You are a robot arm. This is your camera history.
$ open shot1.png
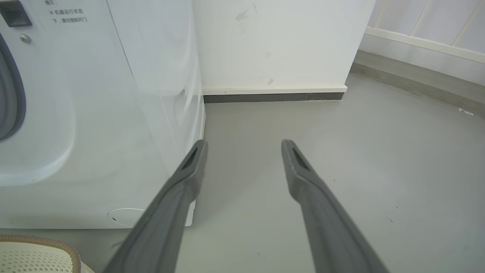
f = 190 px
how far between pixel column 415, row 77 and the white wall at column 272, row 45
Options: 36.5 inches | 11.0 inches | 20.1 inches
36.5 inches
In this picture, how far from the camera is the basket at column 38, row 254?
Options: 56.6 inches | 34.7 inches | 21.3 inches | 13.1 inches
13.1 inches
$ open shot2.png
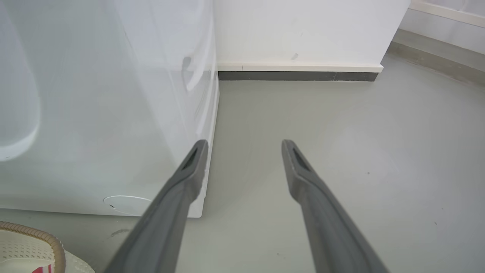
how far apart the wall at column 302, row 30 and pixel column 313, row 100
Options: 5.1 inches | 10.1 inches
10.1 inches
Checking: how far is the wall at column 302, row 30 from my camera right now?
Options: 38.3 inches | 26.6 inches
26.6 inches
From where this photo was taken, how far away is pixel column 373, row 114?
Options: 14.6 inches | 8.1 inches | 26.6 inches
26.6 inches
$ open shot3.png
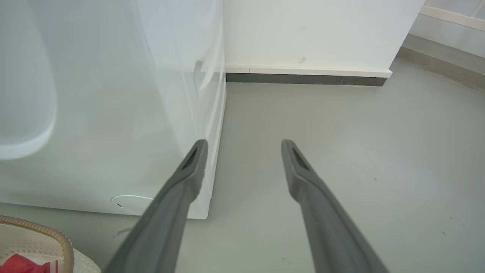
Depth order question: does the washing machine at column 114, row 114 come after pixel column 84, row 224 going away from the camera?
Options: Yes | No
No
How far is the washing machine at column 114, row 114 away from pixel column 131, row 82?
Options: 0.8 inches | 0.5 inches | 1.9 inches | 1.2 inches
1.9 inches
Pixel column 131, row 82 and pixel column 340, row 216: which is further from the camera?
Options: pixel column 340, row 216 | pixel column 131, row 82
pixel column 131, row 82
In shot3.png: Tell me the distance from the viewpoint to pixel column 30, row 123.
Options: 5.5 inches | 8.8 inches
8.8 inches
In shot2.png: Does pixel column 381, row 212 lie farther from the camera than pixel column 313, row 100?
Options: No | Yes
No
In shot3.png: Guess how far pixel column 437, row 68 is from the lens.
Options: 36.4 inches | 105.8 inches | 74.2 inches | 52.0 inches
36.4 inches
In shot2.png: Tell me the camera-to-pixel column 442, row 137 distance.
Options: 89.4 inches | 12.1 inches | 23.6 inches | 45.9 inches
23.6 inches
